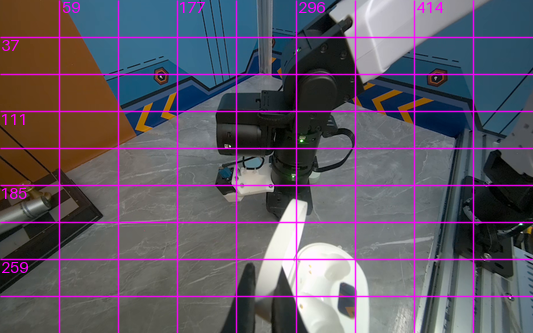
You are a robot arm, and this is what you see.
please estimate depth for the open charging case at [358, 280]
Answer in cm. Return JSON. {"value_cm": 10.6}
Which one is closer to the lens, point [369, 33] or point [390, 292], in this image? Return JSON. {"value": "point [369, 33]"}
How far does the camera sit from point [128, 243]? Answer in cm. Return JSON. {"value_cm": 34.7}
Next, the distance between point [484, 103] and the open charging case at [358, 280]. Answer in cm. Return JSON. {"value_cm": 69.5}
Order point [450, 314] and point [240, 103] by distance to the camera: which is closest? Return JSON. {"value": "point [240, 103]"}
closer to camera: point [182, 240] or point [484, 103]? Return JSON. {"value": "point [182, 240]"}
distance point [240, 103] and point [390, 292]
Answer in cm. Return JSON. {"value_cm": 33.5}
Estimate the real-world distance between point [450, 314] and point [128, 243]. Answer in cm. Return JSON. {"value_cm": 51.5}
